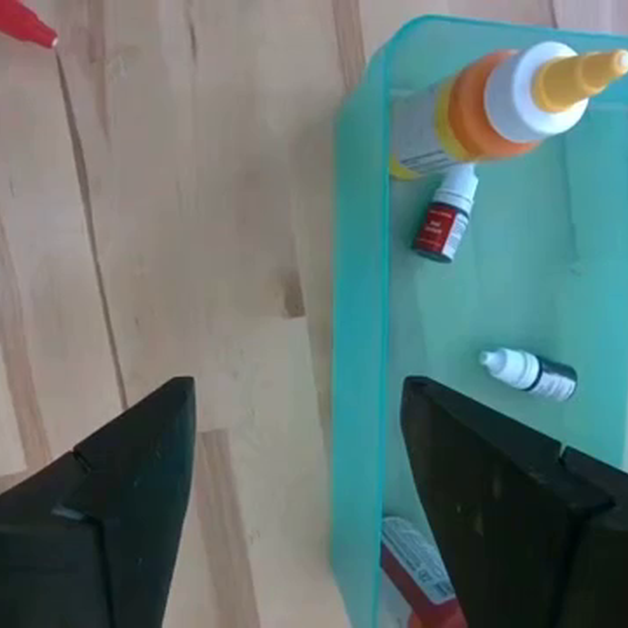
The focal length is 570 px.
Given the gripper's current pointing direction, how far ahead of the fingertips is the orange bottle at pixel (x=482, y=116)?
A. 0.098 metres
B. 0.052 metres
-> A.
Could you work out how far sideways the hand needs to shift to line up with the orange bottle at pixel (x=482, y=116)?
A. right: 0.063 metres
B. left: 0.063 metres
-> A.
